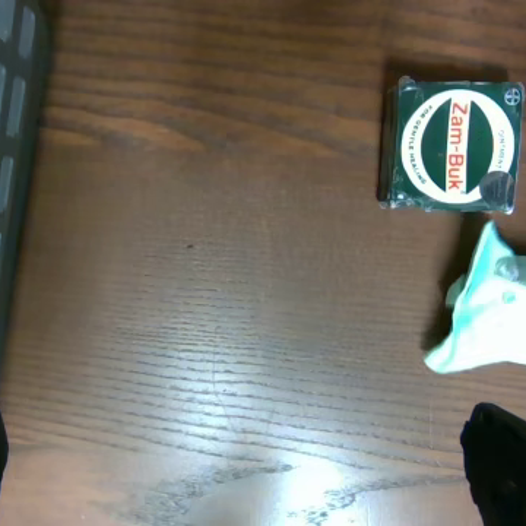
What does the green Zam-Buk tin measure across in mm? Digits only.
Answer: 65
